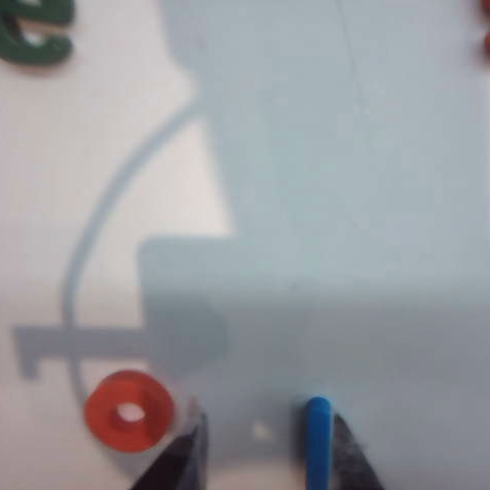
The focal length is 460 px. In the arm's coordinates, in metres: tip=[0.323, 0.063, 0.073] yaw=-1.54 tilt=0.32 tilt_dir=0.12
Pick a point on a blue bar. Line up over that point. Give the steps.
Blue bar: at (319, 407)
Going straight down, the gripper lands at: (286, 340)
Offset right in the image: about 0.009 m
Offset up in the image: about -0.019 m
Image right, in the arm's axes = (cos(yaw), sin(yaw)) = (cos(-1.54), sin(-1.54)) = (0.031, -1.000)
Image up, in the arm's axes = (-sin(yaw), cos(yaw)) = (1.000, 0.031)
Move = offset right * image right + offset up * image up = 0.009 * (0.031, -1.000) + (-0.019) * (1.000, 0.031) = (-0.019, -0.010) m
Target = tip + move = (0.323, 0.063) + (-0.019, -0.010) = (0.304, 0.053) m
Length of the move = sqrt((-0.019)^2 + (-0.010)^2) = 0.021 m
Already lined up (within 0.02 m)? 0.021 >= 0.02, so no
